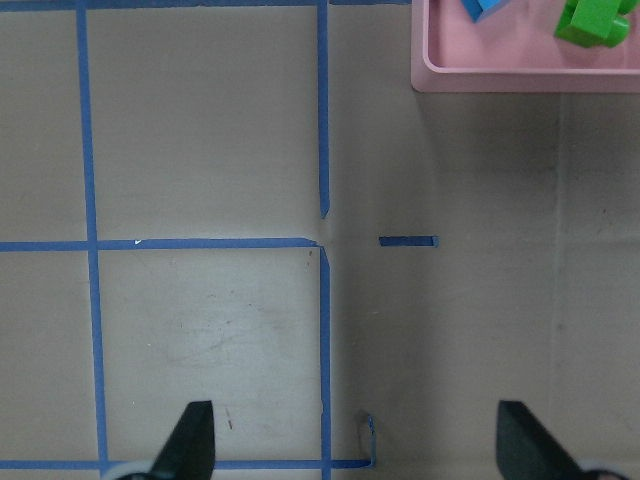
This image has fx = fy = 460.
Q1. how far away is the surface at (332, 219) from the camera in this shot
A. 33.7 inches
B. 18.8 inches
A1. B

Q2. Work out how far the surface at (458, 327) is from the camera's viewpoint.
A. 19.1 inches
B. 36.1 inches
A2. A

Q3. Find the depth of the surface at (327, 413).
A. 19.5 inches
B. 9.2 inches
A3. A

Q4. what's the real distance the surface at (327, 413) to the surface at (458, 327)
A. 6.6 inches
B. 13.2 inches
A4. A

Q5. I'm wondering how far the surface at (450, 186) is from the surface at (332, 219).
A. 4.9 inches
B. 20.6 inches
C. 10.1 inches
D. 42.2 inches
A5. A

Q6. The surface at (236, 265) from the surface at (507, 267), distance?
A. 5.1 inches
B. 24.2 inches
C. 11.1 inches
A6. C

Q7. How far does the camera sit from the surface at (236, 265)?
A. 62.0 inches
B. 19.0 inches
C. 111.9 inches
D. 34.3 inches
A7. B

